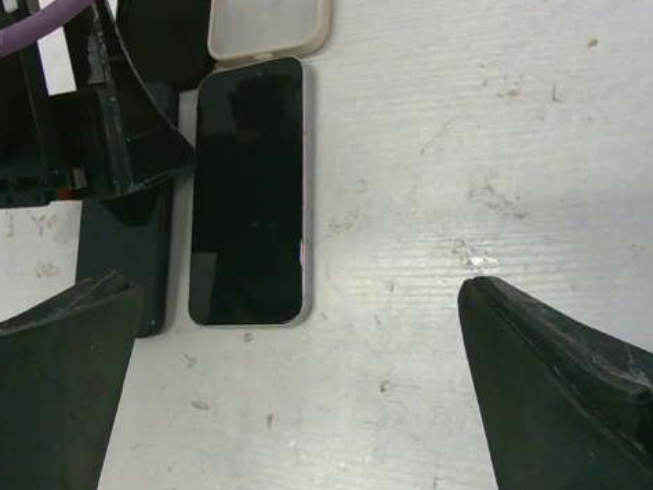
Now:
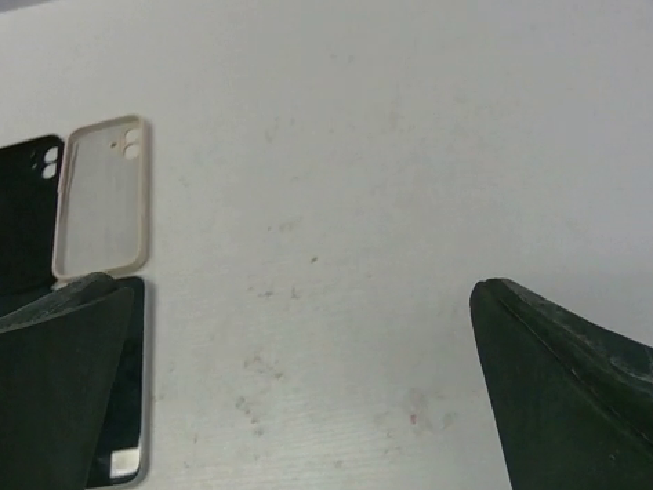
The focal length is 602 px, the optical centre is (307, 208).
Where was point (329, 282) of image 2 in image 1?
[611, 77]
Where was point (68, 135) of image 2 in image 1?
out of view
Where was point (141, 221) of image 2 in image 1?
out of view
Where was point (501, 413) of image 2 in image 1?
on the gripper
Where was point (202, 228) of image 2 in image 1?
out of view
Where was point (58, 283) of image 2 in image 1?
[217, 68]
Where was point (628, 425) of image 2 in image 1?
on the gripper
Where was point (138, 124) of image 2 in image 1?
out of view
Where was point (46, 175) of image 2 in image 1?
out of view
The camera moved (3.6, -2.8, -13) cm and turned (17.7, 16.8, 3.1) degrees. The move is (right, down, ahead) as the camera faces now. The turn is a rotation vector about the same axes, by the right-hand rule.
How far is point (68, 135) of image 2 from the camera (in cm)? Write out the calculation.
Same point in image 1: out of view, so can't triangulate
Estimated depth ≈ 54.7 cm
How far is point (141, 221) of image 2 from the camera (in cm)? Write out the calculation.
Same point in image 1: out of view, so can't triangulate
Estimated depth ≈ 48.2 cm
